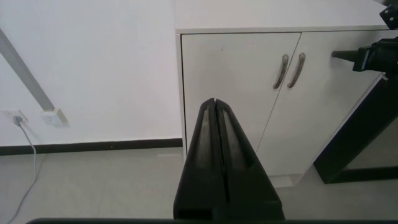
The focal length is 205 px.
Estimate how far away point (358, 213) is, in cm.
85.8
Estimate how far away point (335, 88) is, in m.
0.502
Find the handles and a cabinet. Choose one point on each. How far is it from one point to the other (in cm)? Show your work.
Handles: at (297, 70), depth ≈ 44.3 cm
Cabinet: at (236, 81), depth ≈ 45.4 cm
Offset in the image plane ≈ 13.3 cm
Depth offset = 45.4 - 44.3 = 1.1 cm
Straight-line distance = √(offset in the image plane² + depth offset²) = √(13.3² + 1.1²) = 13.3 cm
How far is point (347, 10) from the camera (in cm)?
43.8
